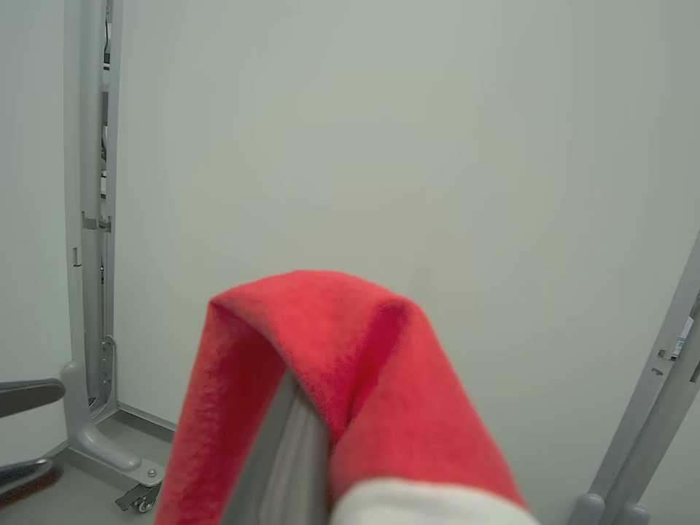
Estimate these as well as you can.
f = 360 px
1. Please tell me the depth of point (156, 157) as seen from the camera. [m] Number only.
0.660
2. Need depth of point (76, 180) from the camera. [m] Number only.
0.582
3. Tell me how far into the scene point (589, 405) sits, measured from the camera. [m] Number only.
0.578
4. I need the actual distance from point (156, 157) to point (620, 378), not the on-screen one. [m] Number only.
0.883
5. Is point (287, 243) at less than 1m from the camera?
yes
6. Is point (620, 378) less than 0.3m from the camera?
no
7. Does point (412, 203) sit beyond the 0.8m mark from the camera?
no
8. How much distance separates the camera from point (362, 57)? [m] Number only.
0.546
